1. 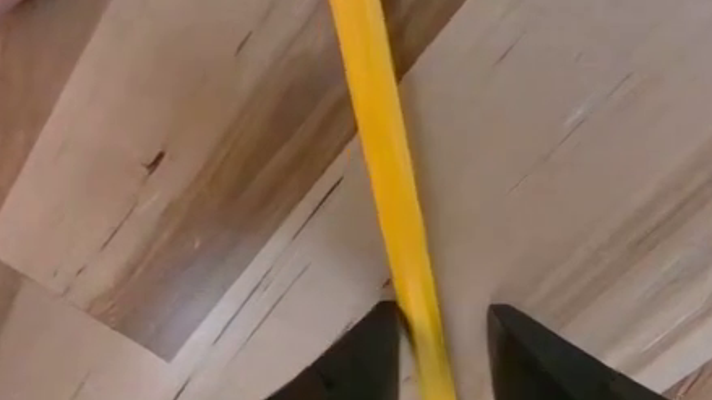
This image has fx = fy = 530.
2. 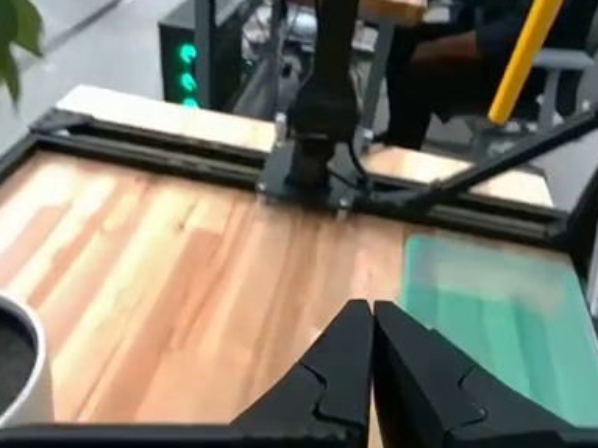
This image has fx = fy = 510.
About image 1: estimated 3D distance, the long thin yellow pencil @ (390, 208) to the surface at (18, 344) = 9 centimetres
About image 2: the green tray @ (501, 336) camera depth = 53 centimetres
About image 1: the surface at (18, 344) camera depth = 12 centimetres
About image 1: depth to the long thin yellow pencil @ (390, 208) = 9 centimetres
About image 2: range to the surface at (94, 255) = 57 centimetres
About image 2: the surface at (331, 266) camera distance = 59 centimetres
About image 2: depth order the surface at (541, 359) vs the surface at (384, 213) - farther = The surface at (384, 213)
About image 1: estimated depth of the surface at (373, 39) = 8 centimetres
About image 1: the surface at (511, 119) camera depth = 9 centimetres
